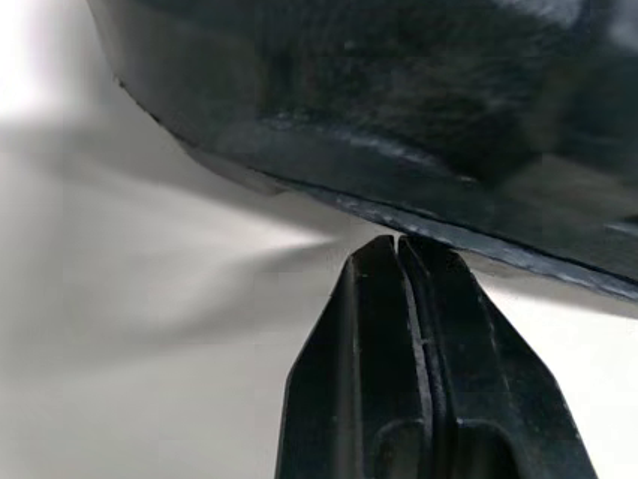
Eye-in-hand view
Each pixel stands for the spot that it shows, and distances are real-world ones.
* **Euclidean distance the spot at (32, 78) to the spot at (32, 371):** 0.049m
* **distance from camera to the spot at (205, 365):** 0.098m
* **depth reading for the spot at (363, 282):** 0.081m
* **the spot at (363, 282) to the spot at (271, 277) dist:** 0.025m
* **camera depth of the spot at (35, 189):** 0.100m
